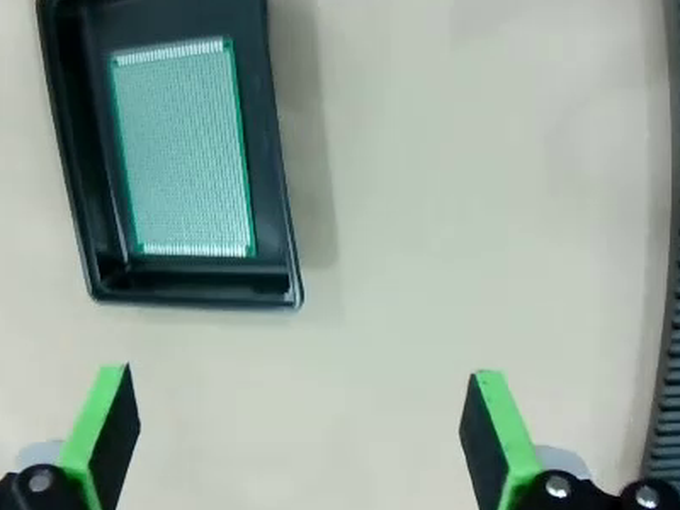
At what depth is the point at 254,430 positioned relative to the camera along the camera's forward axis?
0.382m

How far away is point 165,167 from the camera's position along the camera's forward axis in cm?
33.3

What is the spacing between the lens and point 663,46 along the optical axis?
249mm

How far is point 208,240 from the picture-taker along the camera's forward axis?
0.343 metres

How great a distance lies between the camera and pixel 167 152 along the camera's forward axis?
12.99 inches

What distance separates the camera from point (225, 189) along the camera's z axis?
32.9 centimetres

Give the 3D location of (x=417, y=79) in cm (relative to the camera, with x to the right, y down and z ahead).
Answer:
(3.8, -8.5, 28.5)

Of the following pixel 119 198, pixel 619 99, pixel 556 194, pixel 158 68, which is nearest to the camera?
pixel 619 99

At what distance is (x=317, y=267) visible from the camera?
1.089ft

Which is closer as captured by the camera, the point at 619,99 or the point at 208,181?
the point at 619,99

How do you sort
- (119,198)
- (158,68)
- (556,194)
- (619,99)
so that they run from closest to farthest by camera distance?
(619,99) → (556,194) → (158,68) → (119,198)

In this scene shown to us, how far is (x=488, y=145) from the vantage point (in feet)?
0.942

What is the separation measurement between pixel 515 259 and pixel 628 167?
0.074m

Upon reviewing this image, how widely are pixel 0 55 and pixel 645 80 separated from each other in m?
0.381

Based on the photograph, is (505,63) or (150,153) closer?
(505,63)

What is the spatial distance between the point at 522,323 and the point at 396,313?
0.224 ft

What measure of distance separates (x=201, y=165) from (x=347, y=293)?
107 millimetres

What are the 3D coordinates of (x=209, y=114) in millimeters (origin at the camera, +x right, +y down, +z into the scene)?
(-70, -75, 315)

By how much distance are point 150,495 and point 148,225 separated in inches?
8.87

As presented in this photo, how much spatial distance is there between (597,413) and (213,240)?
242 millimetres

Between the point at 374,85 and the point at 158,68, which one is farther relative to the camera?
the point at 158,68

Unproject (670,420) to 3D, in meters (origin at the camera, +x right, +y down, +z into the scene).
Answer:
(0.177, 0.090, 0.285)

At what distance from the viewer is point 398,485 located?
367mm
